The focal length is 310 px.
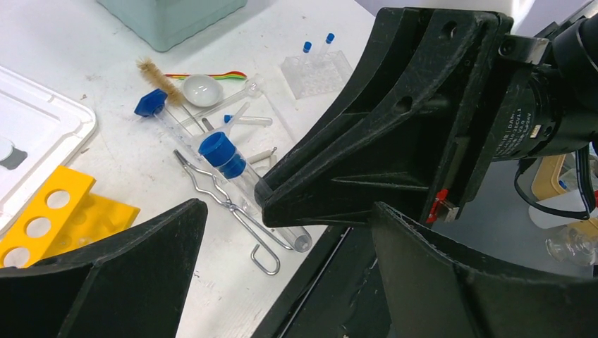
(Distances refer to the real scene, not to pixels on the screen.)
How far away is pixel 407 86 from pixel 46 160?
47.2cm

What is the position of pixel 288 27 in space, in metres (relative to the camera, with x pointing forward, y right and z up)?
(0.665, -0.020, 0.319)

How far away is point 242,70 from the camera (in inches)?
22.70

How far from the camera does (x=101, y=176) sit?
42.3 centimetres

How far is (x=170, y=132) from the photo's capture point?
18.93 inches

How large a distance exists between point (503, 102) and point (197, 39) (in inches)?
22.34

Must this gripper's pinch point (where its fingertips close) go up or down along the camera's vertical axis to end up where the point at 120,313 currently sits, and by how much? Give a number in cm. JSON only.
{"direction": "down", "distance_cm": 2.0}

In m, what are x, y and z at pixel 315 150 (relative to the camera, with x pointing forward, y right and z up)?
(0.151, 0.009, 0.011)

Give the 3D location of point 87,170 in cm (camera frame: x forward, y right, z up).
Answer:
(42.0, -29.2, 0.3)

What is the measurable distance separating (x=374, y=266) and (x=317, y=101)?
1.065ft

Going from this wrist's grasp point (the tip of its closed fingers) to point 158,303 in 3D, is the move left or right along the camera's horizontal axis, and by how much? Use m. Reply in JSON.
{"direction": "left", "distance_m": 0.041}

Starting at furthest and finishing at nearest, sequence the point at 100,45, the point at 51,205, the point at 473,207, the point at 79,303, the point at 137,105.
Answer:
the point at 473,207 → the point at 100,45 → the point at 137,105 → the point at 51,205 → the point at 79,303

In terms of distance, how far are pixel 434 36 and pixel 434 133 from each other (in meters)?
0.041

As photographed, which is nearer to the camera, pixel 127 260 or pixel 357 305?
pixel 127 260

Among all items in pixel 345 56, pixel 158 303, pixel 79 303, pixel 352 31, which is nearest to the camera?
pixel 79 303

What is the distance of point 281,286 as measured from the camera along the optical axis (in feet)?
1.452

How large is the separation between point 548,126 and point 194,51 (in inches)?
21.64

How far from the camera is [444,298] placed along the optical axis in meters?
0.073

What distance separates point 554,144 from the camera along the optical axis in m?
0.171

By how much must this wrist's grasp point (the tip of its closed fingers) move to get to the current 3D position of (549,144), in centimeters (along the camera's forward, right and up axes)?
(2.0, 14.7, 3.3)

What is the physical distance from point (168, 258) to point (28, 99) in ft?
1.594

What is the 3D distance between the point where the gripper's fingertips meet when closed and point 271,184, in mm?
14

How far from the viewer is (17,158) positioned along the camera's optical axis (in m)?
0.396

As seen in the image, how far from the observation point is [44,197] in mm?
313

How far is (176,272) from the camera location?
11.5 cm

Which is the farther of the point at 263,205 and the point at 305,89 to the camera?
the point at 305,89

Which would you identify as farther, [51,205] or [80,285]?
[51,205]
